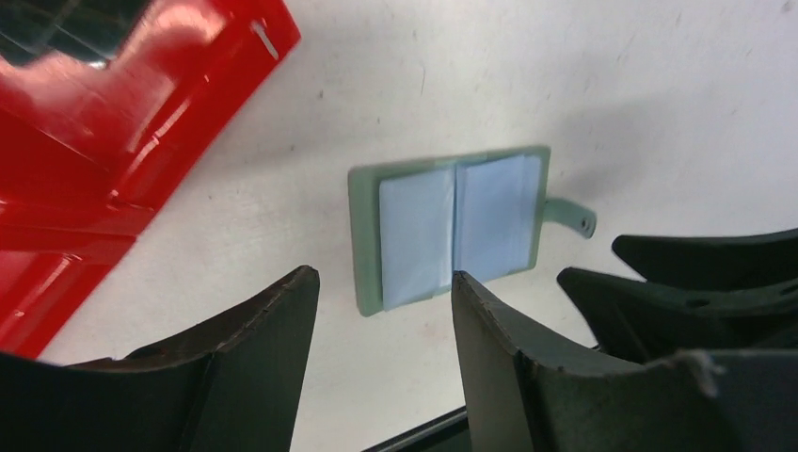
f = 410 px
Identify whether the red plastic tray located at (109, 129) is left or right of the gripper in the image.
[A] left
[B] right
A
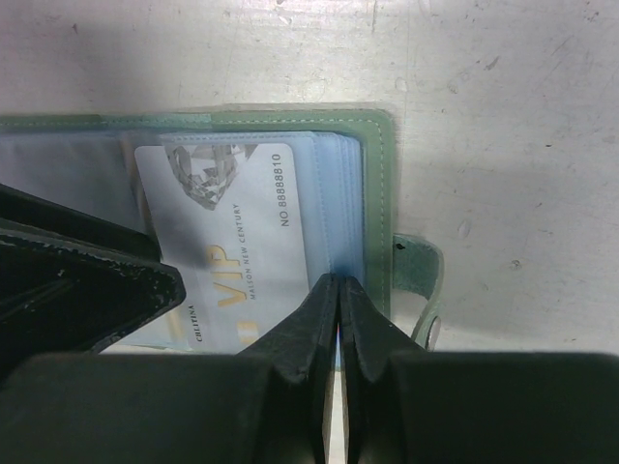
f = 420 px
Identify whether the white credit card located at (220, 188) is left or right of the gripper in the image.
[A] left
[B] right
A
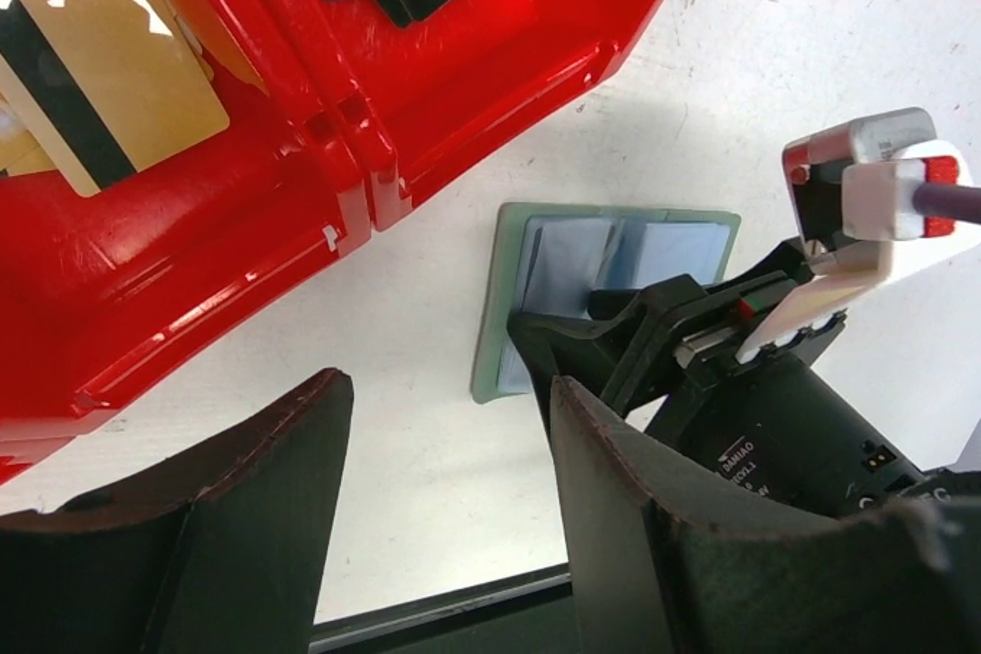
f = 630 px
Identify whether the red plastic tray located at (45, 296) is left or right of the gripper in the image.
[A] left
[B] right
A
